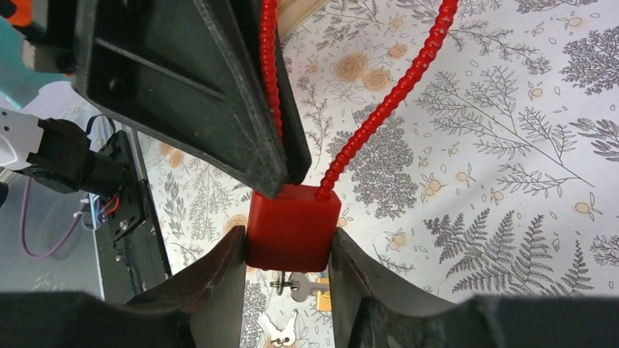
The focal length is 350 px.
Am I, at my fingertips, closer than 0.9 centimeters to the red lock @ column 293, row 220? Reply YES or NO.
NO.
